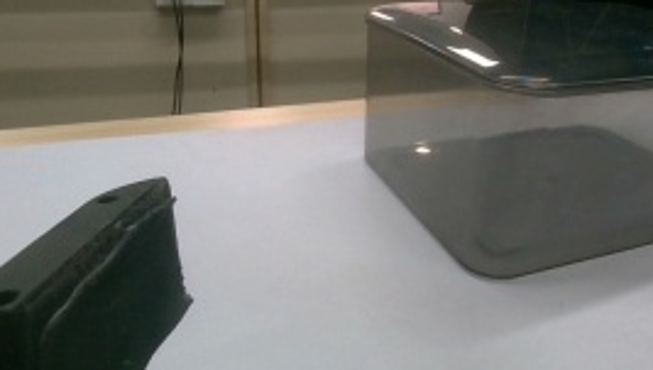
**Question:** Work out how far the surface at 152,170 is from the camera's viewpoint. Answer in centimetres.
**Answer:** roughly 34.6 centimetres

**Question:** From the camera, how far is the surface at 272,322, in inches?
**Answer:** roughly 8.9 inches

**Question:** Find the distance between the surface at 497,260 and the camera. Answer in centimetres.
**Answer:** roughly 24.5 centimetres

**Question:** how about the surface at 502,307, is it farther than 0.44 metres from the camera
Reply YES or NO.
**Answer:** NO

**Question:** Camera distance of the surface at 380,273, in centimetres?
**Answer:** roughly 25.5 centimetres

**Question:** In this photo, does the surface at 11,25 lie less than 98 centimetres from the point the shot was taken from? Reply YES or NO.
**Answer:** NO

